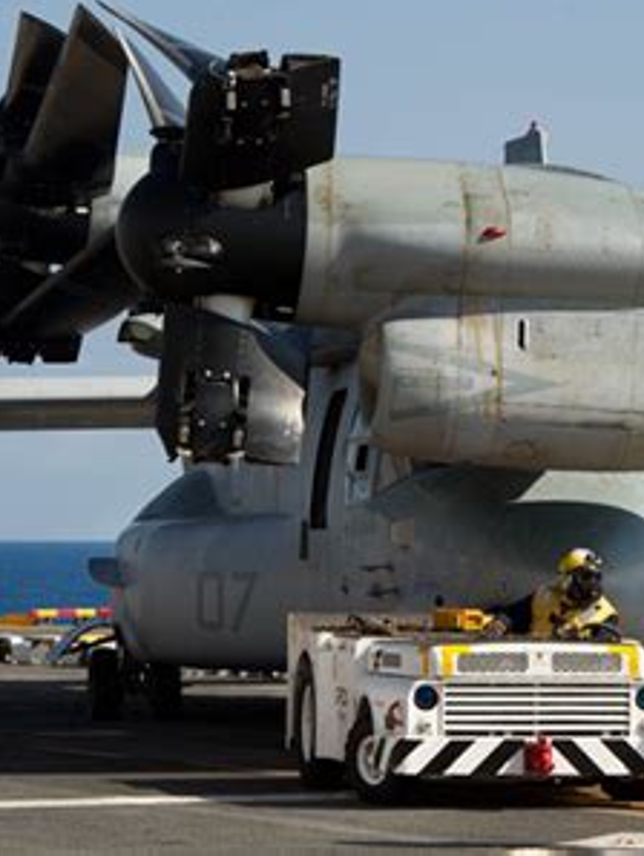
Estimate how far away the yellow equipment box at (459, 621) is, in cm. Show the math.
Endpoints: (432, 618), (493, 621)
Physical size ≈ 39.1 cm
Size in the image = √((493 - 432)² + (621 - 618)²) = 61 px
Focal length ≈ 2810 px
Distance from the camera = focal length × physical size / size in the image = 2810 × 39.1 / 61 = 1801.2 cm
